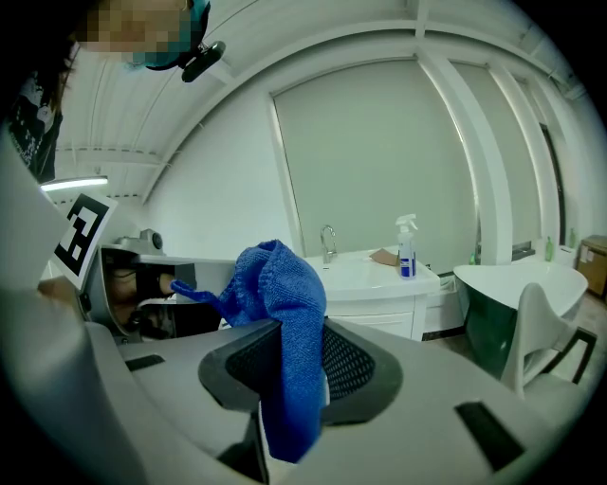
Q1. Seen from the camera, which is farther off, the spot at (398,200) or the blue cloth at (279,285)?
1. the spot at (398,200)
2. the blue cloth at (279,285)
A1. 1.

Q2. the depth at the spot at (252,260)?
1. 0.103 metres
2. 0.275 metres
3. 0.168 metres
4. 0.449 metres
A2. 1.

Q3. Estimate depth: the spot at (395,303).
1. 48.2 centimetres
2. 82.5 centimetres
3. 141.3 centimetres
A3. 1.

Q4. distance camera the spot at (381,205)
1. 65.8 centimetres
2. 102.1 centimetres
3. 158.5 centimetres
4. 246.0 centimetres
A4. 2.

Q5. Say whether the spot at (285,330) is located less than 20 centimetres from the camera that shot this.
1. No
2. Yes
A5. 2.

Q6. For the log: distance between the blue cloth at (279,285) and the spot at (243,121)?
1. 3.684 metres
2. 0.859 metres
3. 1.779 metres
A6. 3.

